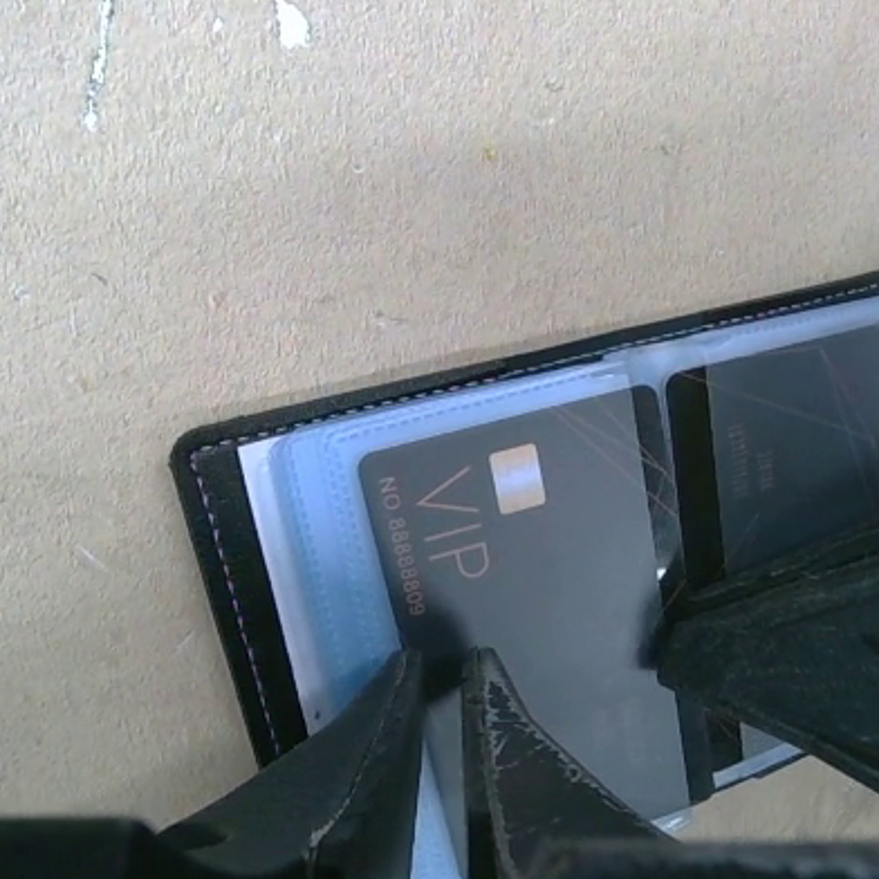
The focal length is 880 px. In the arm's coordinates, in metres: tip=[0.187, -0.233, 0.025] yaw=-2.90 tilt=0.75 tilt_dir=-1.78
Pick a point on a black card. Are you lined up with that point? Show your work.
Black card: at (519, 530)
Where the gripper would land if lowered vertically: (415, 643)
Offset right in the picture: about 0.016 m
Offset up in the picture: about 0.022 m
Picture right, in the arm's axes = (cos(yaw), sin(yaw)) = (cos(-2.90), sin(-2.90)) = (-0.971, -0.239)
Picture up, in the arm's axes = (-sin(yaw), cos(yaw)) = (0.239, -0.971)
Move = offset right * picture right + offset up * picture up = 0.016 * (-0.971, -0.239) + 0.022 * (0.239, -0.971) = (-0.010, -0.025) m
Target = tip + move = (0.187, -0.233) + (-0.010, -0.025) = (0.177, -0.258) m
Distance to move = sqrt((-0.010)^2 + (-0.025)^2) = 0.027 m
Lined up (within 0.02 m)? 0.027 >= 0.02, so no
